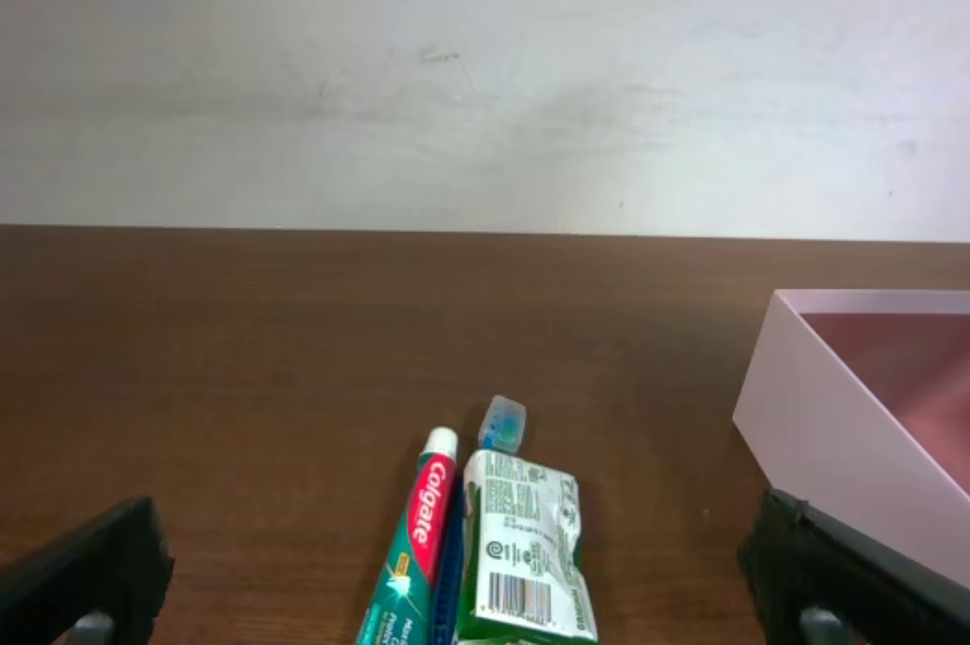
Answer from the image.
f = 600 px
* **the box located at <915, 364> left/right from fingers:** right: 10.7 in
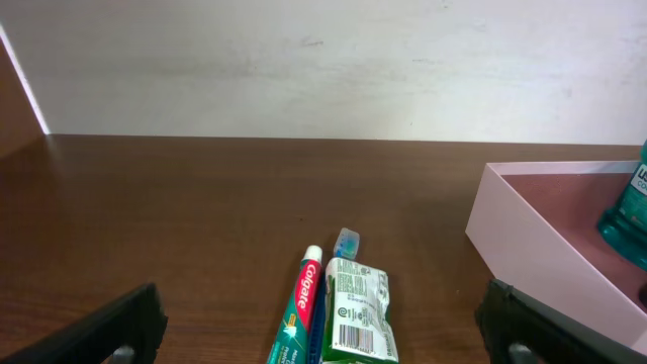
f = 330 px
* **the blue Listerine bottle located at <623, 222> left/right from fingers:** right: 12.6 in
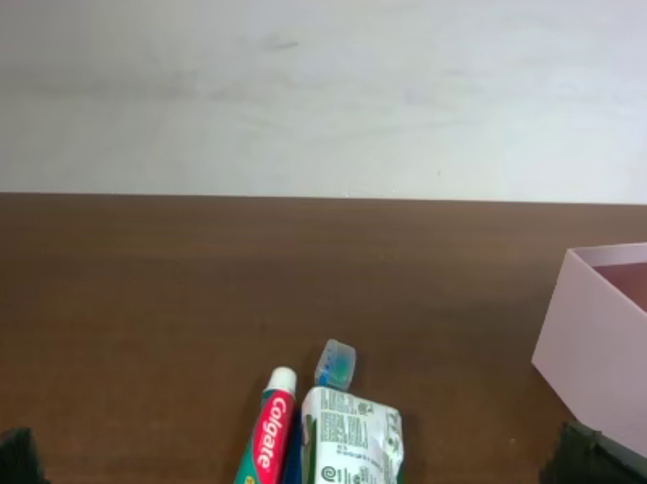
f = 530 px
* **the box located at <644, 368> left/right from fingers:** right: 6.8 in
